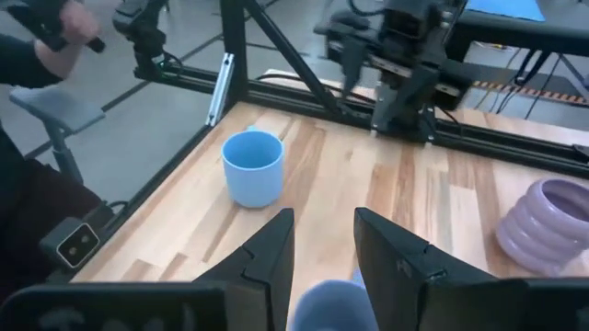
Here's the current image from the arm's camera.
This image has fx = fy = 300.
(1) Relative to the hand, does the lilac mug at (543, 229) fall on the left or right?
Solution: right
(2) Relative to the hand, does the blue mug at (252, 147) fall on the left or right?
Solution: left
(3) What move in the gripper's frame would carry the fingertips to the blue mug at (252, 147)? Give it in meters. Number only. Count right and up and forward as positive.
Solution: -0.077, -0.076, 0.340
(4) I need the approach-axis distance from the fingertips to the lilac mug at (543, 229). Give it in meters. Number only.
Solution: 0.213
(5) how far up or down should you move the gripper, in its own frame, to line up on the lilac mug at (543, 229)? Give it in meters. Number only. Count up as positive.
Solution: -0.140
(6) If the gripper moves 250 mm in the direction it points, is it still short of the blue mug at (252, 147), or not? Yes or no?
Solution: yes
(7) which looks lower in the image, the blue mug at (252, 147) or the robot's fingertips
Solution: the robot's fingertips
